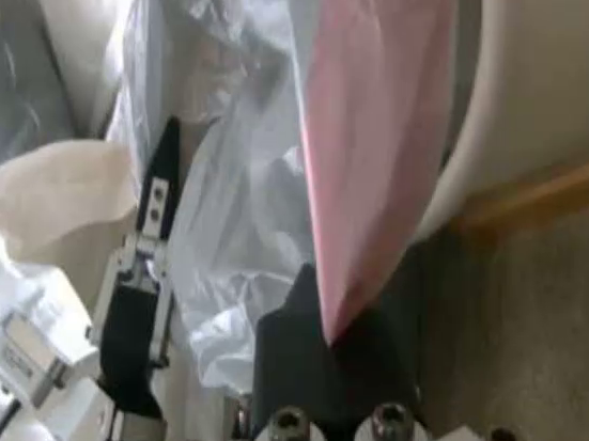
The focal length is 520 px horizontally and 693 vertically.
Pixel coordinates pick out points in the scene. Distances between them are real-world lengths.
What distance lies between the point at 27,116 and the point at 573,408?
0.696m

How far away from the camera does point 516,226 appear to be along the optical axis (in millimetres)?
740

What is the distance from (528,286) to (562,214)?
0.270 feet

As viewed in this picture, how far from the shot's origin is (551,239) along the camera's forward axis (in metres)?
0.691

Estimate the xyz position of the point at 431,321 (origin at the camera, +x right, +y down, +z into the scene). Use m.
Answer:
(0.216, 0.121, 0.834)

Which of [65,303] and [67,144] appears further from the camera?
[67,144]

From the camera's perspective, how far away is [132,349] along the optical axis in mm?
288

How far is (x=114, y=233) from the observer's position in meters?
0.458

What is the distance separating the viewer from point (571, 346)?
2.051 ft

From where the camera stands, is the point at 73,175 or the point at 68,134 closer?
the point at 73,175

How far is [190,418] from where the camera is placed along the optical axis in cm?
52.2

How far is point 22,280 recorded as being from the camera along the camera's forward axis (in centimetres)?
40.1

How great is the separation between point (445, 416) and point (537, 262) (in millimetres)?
209

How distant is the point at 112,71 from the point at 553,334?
2.037 feet

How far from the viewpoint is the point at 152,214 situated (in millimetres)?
293

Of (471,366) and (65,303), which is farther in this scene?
(471,366)

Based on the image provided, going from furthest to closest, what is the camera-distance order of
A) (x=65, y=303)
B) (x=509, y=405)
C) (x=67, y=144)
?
(x=509, y=405)
(x=67, y=144)
(x=65, y=303)

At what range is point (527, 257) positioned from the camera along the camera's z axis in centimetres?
71.4

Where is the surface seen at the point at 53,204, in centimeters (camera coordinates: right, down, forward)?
(-20.0, -1.0, 42.7)

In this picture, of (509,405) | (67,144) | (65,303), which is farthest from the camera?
(509,405)

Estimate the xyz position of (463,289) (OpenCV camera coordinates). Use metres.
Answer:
(0.254, 0.079, 0.796)

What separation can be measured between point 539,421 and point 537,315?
0.102 m

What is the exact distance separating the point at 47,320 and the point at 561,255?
0.597 m
